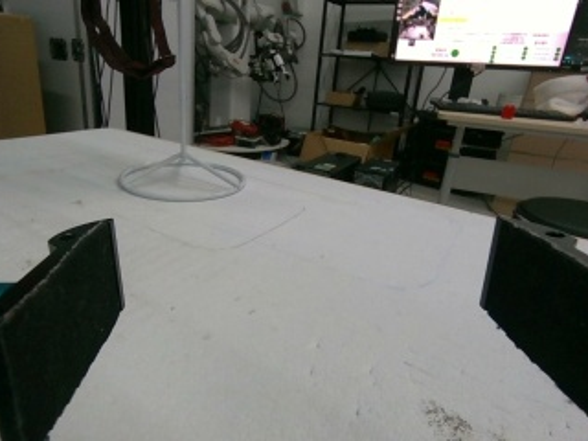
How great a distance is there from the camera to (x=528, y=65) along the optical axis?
1527mm

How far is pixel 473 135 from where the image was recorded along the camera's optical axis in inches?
97.87

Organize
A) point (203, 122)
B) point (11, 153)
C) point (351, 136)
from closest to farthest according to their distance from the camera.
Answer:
1. point (11, 153)
2. point (351, 136)
3. point (203, 122)

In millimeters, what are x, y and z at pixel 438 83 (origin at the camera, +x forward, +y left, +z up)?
(2946, -1023, 980)

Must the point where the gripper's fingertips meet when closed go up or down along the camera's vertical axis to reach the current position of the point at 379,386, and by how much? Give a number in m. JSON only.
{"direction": "down", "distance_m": 0.068}

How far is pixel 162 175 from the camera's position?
448mm

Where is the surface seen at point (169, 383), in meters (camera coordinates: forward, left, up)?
(0.169, 0.054, -0.071)

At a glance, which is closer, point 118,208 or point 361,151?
point 118,208

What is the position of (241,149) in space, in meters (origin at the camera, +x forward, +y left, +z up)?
(2.905, 0.388, 0.518)

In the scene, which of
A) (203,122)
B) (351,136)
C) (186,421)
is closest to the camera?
(186,421)

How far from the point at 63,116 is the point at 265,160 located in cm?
141.9

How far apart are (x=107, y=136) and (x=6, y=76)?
124.2cm

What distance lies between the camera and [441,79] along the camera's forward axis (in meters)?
2.927

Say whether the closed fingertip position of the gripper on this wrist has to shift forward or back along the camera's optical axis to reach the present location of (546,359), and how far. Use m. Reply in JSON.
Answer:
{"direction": "back", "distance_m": 0.032}

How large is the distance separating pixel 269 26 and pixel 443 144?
1.488 meters

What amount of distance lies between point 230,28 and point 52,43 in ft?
4.036

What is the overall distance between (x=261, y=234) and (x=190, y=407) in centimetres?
17.7

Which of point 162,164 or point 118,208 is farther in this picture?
point 162,164

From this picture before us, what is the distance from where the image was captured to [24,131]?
156.8cm

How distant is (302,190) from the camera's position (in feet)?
1.451

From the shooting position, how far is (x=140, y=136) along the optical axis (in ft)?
2.075

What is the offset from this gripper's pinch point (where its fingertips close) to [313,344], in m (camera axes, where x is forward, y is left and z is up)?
(0.091, -0.011, -0.057)

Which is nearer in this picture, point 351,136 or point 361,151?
point 361,151

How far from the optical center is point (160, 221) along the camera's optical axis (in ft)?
1.072

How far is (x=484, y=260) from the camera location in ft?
1.047

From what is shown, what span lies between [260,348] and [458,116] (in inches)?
52.01

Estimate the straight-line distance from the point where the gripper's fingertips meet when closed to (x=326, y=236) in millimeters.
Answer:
221
